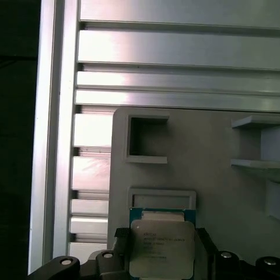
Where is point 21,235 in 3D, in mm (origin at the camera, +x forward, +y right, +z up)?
(1026, -525, -422)

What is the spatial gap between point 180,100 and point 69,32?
0.404 ft

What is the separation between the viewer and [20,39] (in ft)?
3.52

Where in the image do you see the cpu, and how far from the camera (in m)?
[163, 248], 0.147 m

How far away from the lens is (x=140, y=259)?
0.15 m

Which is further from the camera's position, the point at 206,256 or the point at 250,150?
the point at 250,150

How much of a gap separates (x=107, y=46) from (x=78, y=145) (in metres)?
0.10

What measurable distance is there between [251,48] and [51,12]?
19.2cm

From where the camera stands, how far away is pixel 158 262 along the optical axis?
0.15 m

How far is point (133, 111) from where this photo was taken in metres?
0.21

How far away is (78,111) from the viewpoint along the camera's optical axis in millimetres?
222

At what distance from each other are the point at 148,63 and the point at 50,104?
3.91 inches

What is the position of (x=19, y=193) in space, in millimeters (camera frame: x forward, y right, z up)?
(1035, -535, -237)

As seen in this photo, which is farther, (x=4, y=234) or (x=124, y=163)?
(x=4, y=234)

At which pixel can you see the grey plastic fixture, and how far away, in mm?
[212, 193], 205 mm

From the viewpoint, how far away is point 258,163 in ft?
0.55

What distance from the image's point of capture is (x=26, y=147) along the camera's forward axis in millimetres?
1045

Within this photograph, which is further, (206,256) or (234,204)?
(234,204)

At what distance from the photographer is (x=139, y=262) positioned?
0.15m
